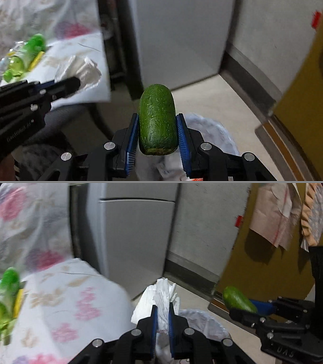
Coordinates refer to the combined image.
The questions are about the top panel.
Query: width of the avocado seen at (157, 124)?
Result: 2.8 cm
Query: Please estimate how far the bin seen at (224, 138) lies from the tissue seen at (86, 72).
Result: 37.8 cm
